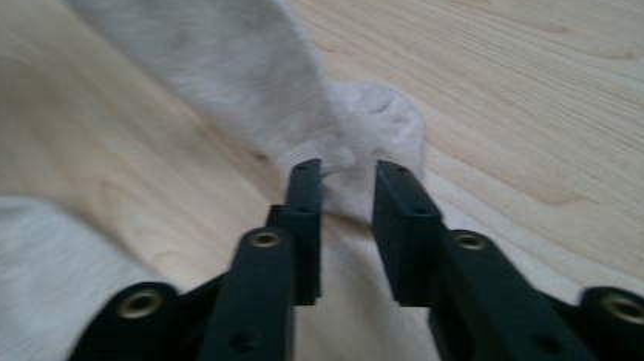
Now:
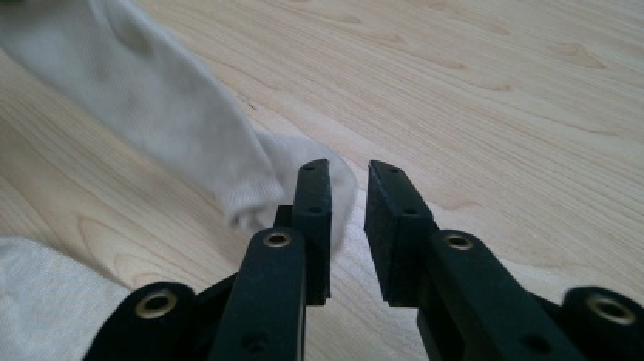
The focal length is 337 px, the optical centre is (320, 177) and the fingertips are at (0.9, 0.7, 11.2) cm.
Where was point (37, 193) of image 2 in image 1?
[65, 153]
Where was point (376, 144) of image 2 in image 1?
[452, 118]
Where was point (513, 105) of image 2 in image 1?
[638, 78]
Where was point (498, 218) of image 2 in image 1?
[621, 220]
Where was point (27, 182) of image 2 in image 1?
[55, 141]
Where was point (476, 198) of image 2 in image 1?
[588, 192]
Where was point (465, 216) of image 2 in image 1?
[573, 214]
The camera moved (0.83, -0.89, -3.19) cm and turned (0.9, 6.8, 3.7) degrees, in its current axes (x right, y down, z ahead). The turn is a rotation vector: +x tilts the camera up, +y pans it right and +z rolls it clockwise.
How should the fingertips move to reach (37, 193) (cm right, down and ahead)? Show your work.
Match in image 1: (65, 153)
Lens distortion: small
Corrected for the turn = (65, 153) rotated by (-0.9, -6.8, -3.7) degrees = (-5, 176)
Disparity in x = -5 - 37 = -42 px
Pixels from centre = -5 - 320 = -325 px
Depth = (focal length * move right - pixels from centre * move ahead) / disparity = (337 * 0.83 - (-325) * (-3.19)) / (-42) = (279.71 - 1036.75) / (-42) = -757.04 / (-42) = 18.0 cm
Right of the camera ≈ -15.3 cm
Down from the camera ≈ 0.9 cm
Offset = (right, down, depth) - fingertips = (-15.3, 0.9, 18.0) - (0.9, 0.7, 11.2) = (-16.2, 0.2, 6.8) cm
Is that point where the fingertips would close? no
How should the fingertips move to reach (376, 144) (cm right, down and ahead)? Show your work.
Match in image 1: (452, 118)
Lens distortion: small
Corrected for the turn = (452, 118) rotated by (-0.9, -6.8, -3.7) degrees = (404, 119)
Disparity in x = 404 - 376 = 28 px
Pixels from centre = 404 - 320 = 84 px
Depth = (focal length * move right - pixels from centre * move ahead) / disparity = (337 * 0.83 - 84 * (-3.19)) / 28 = (279.71 - (-267.96)) / 28 = 547.67 / 28 = 19.6 cm
Right of the camera = (x - centre x) * depth / focal length = (376 - 320) * 19.6 / 337 = 3.3 cm
Down from the camera = (y - centre y) * depth / focal length = (144 - 177) * 19.6 / 337 = -1.9 cm
Offset = (right, down, depth) - fingertips = (3.3, -1.9, 19.6) - (0.9, 0.7, 11.2) = (2.4, -2.6, 8.4) cm
Is that point where the fingertips would close? no
